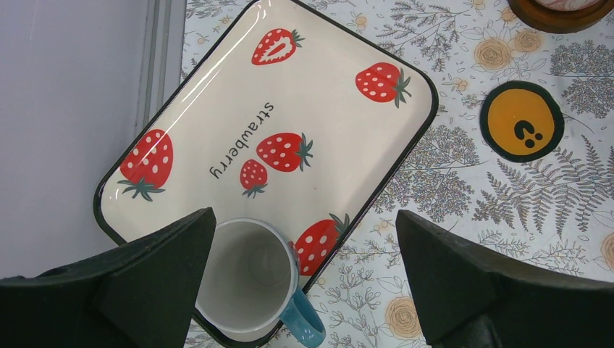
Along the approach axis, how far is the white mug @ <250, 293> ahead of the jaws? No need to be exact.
2 cm.
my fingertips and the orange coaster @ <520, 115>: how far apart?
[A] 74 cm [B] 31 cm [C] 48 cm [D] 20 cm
[B]
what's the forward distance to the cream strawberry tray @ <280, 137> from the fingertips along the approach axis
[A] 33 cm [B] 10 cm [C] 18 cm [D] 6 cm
[C]
